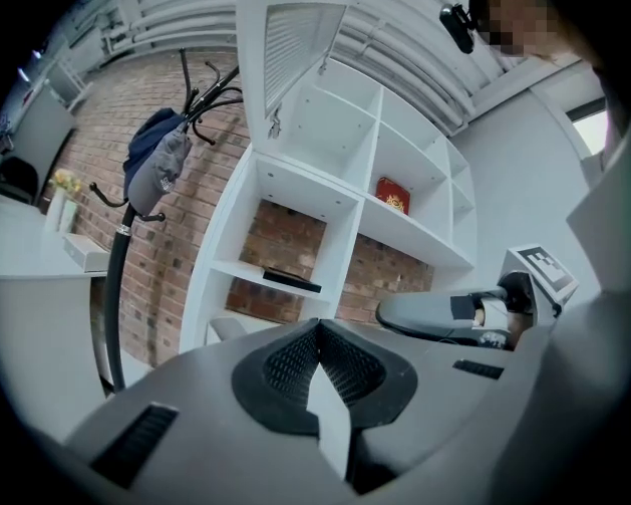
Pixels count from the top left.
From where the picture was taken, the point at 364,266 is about 73 centimetres away.
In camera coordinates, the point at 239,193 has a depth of 29 centimetres.
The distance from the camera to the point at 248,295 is 58 centimetres.
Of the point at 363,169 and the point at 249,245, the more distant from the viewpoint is the point at 249,245.
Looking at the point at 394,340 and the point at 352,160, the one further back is the point at 352,160.
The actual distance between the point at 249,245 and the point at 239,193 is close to 33 centimetres.
